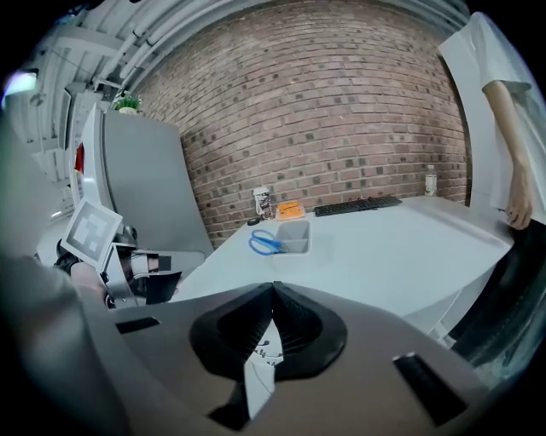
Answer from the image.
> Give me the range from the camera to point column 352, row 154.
Around 57.2 cm
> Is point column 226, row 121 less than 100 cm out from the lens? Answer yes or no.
Yes
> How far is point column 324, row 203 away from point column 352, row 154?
Around 30.3 cm
